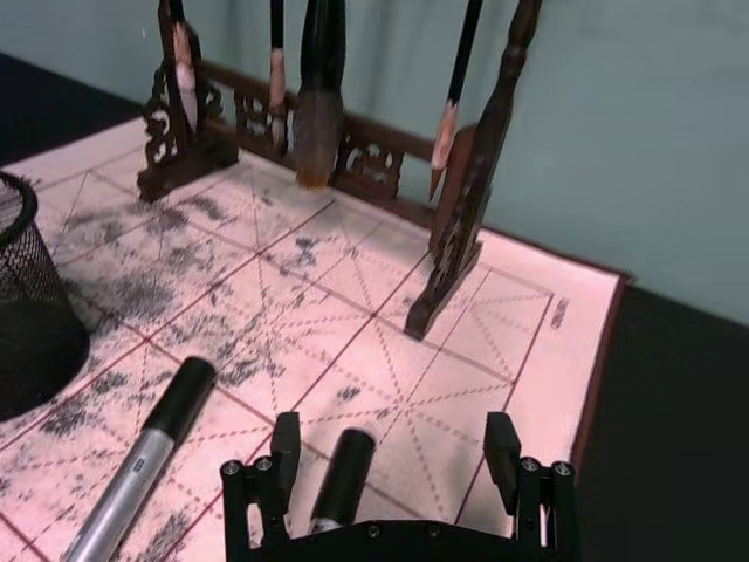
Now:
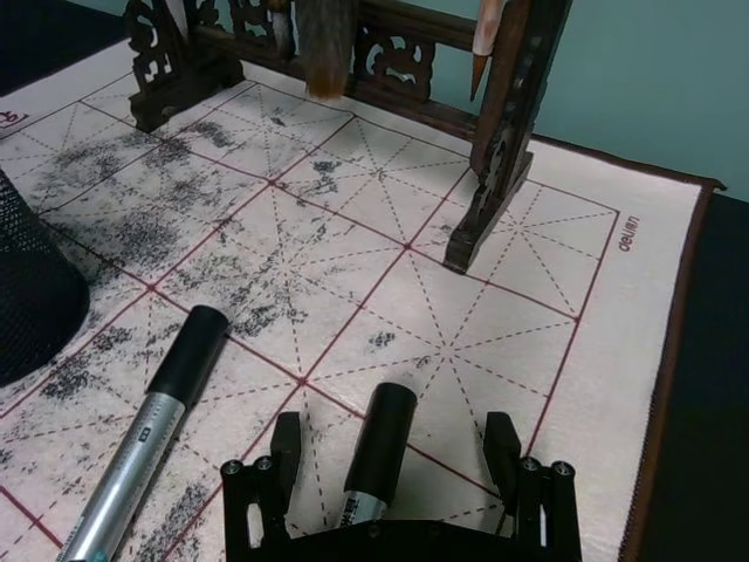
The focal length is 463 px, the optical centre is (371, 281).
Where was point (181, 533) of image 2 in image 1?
[164, 556]
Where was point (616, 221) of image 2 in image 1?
[549, 303]
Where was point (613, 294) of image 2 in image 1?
[544, 363]
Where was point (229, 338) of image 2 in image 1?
[215, 387]
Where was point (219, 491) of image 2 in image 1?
[201, 518]
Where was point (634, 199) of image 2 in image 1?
[565, 285]
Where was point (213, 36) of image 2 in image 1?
[219, 130]
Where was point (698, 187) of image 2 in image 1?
[616, 277]
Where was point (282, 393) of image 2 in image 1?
[259, 436]
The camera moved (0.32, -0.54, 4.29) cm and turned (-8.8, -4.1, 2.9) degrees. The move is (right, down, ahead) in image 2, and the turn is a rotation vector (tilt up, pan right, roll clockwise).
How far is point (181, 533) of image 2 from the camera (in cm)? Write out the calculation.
Match in image 1: (164, 556)
Lens distortion: small
Corrected for the turn = (164, 556) rotated by (8.8, 4.1, -2.9) degrees = (227, 470)
Shift in y = 470 − 533 = -63 px
Pixels from centre = 470 − 281 = 189 px
Depth = (focal length × move down − pixels from centre × move ahead) / shift = (463 × (-0.54) − 189 × 4.29) / (-63) = (-250.02 − 810.81) / (-63) = -1060.83 / (-63) = 16.8 cm
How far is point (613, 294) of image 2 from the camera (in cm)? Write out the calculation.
Match in image 1: (544, 363)
Lens distortion: small
Corrected for the turn = (544, 363) rotated by (8.8, 4.1, -2.9) degrees = (582, 283)
Shift in x = 582 − 613 = -31 px
Pixels from centre = 582 − 371 = 211 px
Depth = (focal length × move right − pixels from centre × move ahead) / shift = (463 × 0.32 − 211 × 4.29) / (-31) = (148.16 − 905.19) / (-31) = -757.03 / (-31) = 24.4 cm
